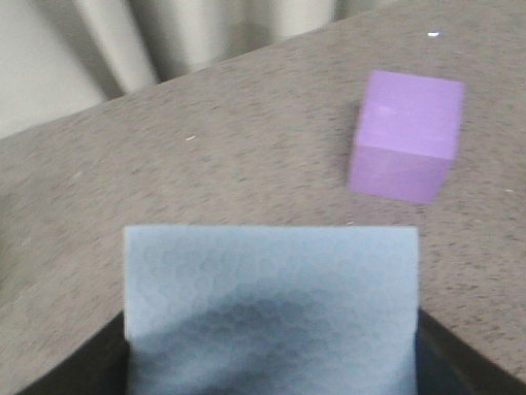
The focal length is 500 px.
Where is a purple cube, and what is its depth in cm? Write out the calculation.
Position in the image: (406, 136)
Edge pixels: (396, 198), (416, 76)
Size in pixels = √((416 - 396)² + (198 - 76)²) = 124 px
Real size ≈ 8.1 cm
Depth = focal length × real size / size in pixels = 500 × 8.1 / 124 = 32.7 cm
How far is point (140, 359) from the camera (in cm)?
9.7
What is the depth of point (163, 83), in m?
0.414
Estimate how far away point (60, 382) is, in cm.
8.2
